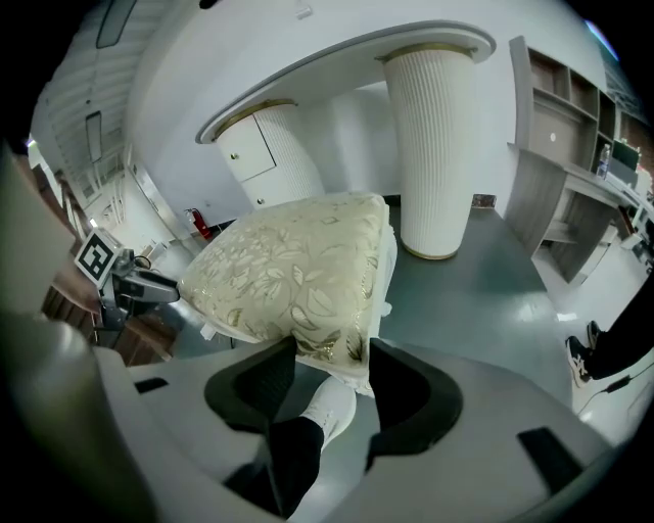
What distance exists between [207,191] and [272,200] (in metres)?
1.236

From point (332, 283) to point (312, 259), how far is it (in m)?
0.030

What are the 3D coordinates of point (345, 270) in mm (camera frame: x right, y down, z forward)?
(14, 8, 123)

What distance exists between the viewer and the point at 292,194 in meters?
0.632

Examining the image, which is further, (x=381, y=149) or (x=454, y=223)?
(x=381, y=149)

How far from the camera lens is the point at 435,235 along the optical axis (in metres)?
0.471

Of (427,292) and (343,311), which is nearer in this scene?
(343,311)

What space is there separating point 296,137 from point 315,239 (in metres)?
0.634

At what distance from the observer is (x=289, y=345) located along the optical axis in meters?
0.091

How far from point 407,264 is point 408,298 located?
0.476 ft

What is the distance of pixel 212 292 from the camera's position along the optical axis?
0.492 feet

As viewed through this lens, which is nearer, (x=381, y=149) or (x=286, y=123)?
(x=286, y=123)

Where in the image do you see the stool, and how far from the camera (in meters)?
[297,271], 0.132 meters

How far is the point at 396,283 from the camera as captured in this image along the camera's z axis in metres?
0.535

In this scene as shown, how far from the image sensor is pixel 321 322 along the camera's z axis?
0.107 m

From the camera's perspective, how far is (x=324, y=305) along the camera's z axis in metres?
0.112

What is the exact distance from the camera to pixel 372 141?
64.5cm

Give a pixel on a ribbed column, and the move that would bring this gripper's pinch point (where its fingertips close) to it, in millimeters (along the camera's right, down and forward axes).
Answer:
(439, 154), offset (295, -326, 193)

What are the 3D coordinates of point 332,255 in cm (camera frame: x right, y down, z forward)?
(0.4, -0.4, 13.2)
